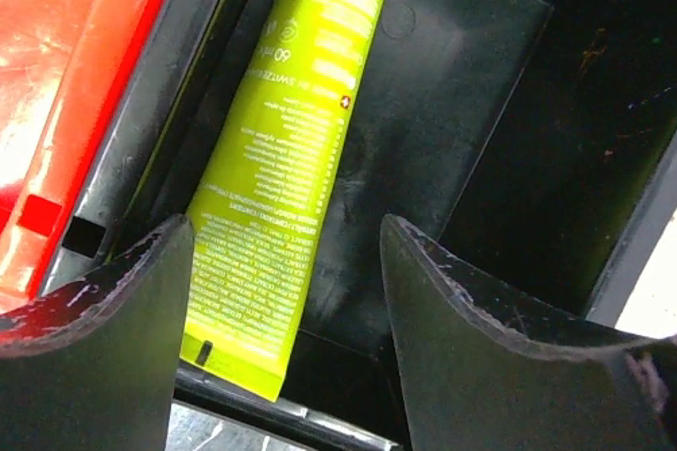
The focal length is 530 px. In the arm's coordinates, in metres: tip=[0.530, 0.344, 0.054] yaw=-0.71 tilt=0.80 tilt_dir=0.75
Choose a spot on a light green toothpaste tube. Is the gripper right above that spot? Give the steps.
Light green toothpaste tube: at (260, 197)
Where the gripper would land: (289, 231)
Offset right in the picture ~ -0.008 m
Offset up in the picture ~ 0.011 m
Picture right, in the arm's axes = (cos(yaw), sin(yaw)) = (cos(-0.71), sin(-0.71)) = (0.758, -0.652)
Picture up, in the arm's axes = (-sin(yaw), cos(yaw)) = (0.652, 0.758)
Move = offset right * picture right + offset up * picture up = -0.008 * (0.758, -0.652) + 0.011 * (0.652, 0.758) = (0.001, 0.014) m
Target = tip + move = (0.530, 0.344) + (0.001, 0.014) = (0.531, 0.358) m
Distance to move = sqrt(0.001**2 + 0.014**2) = 0.014 m
Lined up (within 0.02 m)? 0.014 < 0.02, so yes
